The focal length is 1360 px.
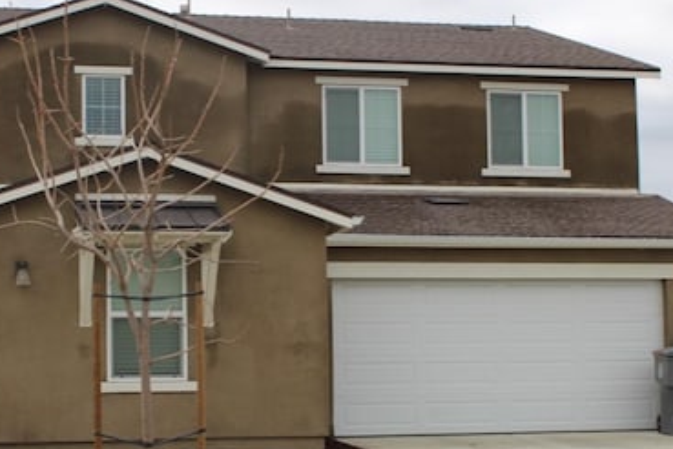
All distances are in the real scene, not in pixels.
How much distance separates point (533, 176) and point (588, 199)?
3.17 ft

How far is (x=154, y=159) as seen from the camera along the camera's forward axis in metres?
16.8

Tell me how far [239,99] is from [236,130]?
1.61 ft

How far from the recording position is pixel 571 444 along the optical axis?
1868 cm

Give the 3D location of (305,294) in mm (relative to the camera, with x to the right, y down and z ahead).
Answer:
(-397, 898, 17358)

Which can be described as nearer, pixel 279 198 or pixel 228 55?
pixel 279 198

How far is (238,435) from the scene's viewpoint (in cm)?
1691

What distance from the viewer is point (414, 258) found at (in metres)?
19.6

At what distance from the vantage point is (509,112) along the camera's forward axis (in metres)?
22.8

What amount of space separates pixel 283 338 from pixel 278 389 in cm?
65

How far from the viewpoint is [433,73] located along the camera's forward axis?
2229cm

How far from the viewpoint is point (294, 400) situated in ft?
56.3

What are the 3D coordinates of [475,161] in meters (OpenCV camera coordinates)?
(2.27, -1.03, 22.45)

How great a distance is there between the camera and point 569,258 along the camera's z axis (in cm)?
2028

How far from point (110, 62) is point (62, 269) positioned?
4.71 meters

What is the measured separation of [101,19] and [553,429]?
9092 millimetres

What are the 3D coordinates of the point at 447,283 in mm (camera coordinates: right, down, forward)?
(1619, 866, 19893)

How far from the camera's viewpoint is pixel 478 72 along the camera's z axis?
885 inches

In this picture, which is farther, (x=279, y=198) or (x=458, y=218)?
(x=458, y=218)

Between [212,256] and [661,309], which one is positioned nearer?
[212,256]

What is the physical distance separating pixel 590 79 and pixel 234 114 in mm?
6252
